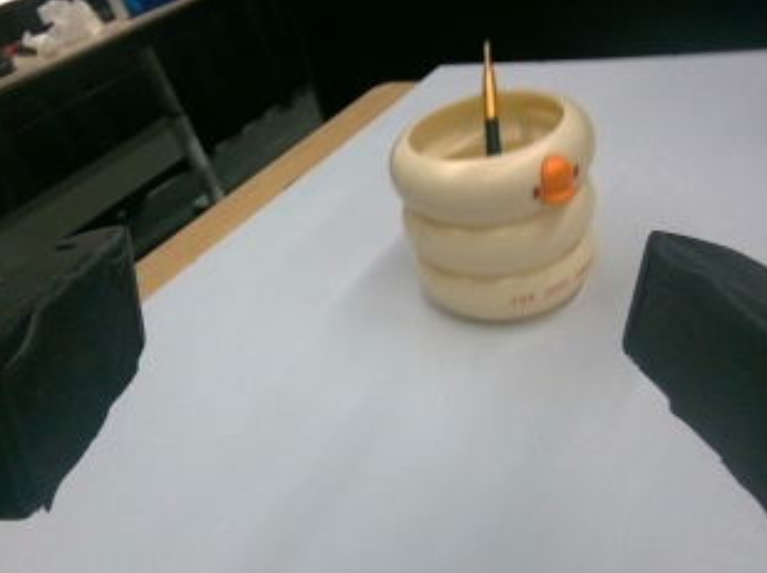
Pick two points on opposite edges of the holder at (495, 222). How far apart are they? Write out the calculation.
True size: about 9.8 cm
Edges: (404, 208), (595, 201)
Apparent size = sqrt((595 - 404)^2 + (208 - 201)^2) = 191 px
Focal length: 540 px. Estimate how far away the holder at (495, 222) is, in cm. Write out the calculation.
Distance = focal length * true size / apparent size = 540 * 9.8 / 191 = 27.7 cm
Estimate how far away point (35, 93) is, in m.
1.059
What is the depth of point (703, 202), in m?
0.337
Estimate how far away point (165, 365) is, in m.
0.359
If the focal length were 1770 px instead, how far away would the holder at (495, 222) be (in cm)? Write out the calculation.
Distance = focal length * true size / apparent size = 1770 * 9.8 / 191 = 90.8 cm
